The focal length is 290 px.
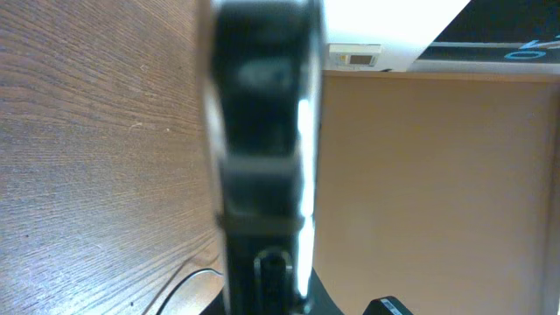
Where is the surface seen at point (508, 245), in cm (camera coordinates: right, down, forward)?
(65.0, 24.8, 80.0)

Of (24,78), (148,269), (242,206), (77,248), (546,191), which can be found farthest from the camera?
(546,191)

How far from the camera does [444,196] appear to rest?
2.748 feet

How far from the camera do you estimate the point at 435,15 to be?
20.17 inches

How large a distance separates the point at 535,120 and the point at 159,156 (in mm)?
993

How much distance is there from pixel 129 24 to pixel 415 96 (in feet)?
2.73

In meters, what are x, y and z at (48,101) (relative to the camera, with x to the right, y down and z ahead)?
(-0.147, -0.036, 0.178)

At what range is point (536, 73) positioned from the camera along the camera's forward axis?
0.81 m

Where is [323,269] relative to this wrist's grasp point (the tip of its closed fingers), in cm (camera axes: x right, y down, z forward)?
(13.7, 32.2, 80.9)

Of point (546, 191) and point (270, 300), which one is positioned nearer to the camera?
point (270, 300)

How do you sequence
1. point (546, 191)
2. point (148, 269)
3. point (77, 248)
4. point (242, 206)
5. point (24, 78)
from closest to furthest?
point (242, 206)
point (24, 78)
point (77, 248)
point (148, 269)
point (546, 191)

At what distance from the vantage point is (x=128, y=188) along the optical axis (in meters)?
0.26

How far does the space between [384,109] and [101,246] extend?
833mm

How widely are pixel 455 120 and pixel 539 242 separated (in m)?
0.41

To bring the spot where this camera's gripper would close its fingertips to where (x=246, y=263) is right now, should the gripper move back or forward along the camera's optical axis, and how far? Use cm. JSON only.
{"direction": "back", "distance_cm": 3.3}

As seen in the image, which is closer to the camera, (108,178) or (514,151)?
(108,178)

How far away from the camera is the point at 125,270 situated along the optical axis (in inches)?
10.20

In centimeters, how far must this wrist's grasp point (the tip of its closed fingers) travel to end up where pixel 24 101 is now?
17.7

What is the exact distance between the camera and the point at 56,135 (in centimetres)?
18.5

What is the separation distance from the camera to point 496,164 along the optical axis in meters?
0.81

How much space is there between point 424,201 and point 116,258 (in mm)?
833

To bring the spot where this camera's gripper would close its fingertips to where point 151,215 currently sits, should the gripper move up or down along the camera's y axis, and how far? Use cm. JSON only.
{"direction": "down", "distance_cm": 2.5}

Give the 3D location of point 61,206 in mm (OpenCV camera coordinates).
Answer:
(-150, 33, 192)

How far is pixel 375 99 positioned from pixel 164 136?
74.1 cm

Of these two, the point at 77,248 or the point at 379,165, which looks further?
the point at 379,165

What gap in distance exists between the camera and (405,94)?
2.861 feet

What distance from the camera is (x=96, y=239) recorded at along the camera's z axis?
22.5 centimetres
